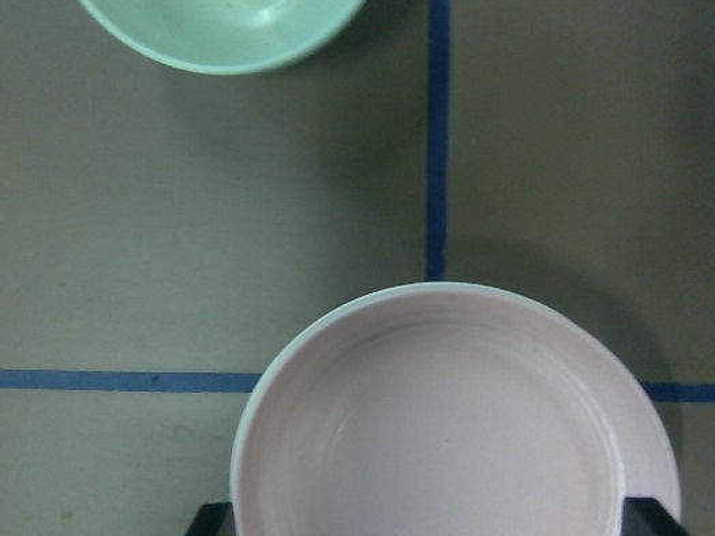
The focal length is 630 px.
- how far away is point (543, 362) from the camera in this shot
- About 297 mm.
- From this vantage point, how far off is point (433, 229)?
- About 333 mm.
- Camera distance of point (511, 236)?
- About 328 mm.
- Depth to point (81, 191), please.
- About 344 mm.
- Is the gap between the camera and point (317, 244) smaller than 460 mm? Yes or no?
- Yes.
- Point (538, 111) — depth?
- About 318 mm.
- I'd like to know the distance between point (482, 367) and point (511, 236).
- About 71 mm.
